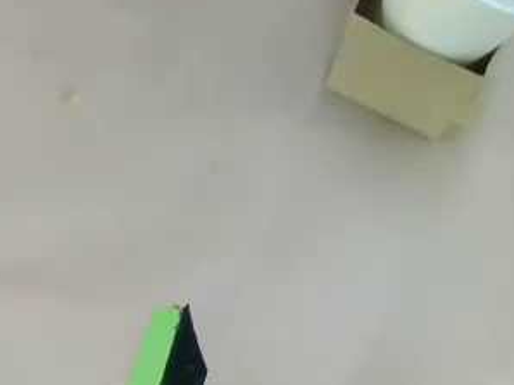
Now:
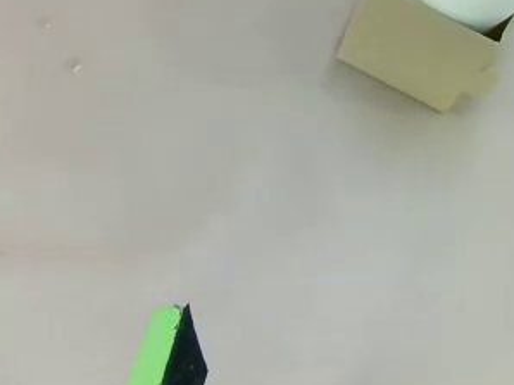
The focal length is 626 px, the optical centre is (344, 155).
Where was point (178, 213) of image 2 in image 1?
[177, 245]
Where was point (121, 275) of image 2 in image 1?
[125, 305]
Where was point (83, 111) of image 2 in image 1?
[84, 147]
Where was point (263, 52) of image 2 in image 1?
[257, 83]
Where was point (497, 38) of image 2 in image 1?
[482, 72]
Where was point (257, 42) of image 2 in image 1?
[252, 73]
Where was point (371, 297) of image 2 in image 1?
[365, 322]
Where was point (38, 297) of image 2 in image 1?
[47, 328]
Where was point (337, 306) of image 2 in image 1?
[331, 331]
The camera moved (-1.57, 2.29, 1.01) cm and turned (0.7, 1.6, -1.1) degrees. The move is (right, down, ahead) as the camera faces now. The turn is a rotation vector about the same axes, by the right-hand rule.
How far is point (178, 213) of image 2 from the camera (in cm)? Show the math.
In image 1: (177, 245)
Lens distortion: small
Without the rotation = (177, 245) rotated by (-0.7, -1.6, 1.1) degrees = (156, 250)
Parallax in y = 250 − 213 = 37 px
Pixels from centre = 250 − 155 = 95 px
Depth = (focal length × move down − pixels from centre × move ahead) / parallax = (626 × 2.29 − 95 × 1.01) / 37 = (1433.54 − 95.95) / 37 = 1337.59 / 37 = 36.2 cm
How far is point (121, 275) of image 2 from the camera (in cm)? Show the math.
In image 1: (125, 305)
Lens distortion: too large to triangulate
Estimated depth ≈ 33.4 cm
